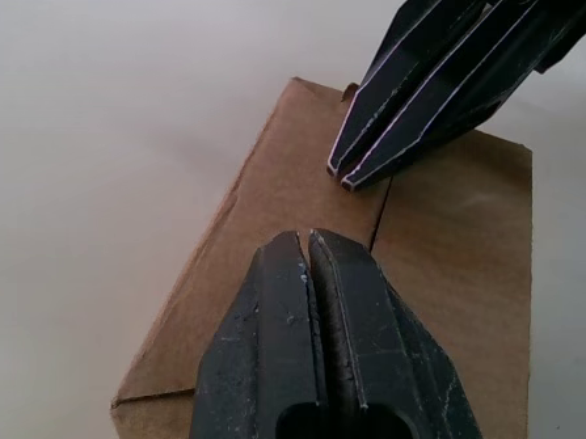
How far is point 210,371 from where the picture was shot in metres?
0.065

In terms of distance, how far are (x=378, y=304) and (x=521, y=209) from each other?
7.2 cm

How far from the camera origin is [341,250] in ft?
0.266

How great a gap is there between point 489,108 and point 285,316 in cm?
7.4

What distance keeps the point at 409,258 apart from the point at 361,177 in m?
0.023

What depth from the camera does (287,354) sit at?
0.207 ft

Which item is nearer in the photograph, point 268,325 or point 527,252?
point 268,325

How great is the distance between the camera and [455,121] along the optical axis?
112mm

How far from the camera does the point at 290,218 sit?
112mm

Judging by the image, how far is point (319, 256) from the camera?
0.084m

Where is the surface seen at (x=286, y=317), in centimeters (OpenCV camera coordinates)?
(-0.1, 1.3, 6.8)

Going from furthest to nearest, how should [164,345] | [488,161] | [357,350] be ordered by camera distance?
[488,161], [164,345], [357,350]

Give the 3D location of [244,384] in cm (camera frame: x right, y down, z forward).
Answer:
(-0.6, 2.0, 6.2)

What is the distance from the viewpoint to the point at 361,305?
0.225 feet

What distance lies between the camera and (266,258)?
0.266 feet

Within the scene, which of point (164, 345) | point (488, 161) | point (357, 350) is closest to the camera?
point (357, 350)

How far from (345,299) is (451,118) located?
0.195 ft

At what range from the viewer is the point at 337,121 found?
129mm

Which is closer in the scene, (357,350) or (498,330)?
(357,350)

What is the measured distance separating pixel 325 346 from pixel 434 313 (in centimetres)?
4.5

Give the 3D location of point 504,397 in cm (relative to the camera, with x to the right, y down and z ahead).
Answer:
(3.8, 3.2, 9.7)

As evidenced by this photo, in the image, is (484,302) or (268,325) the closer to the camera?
(268,325)
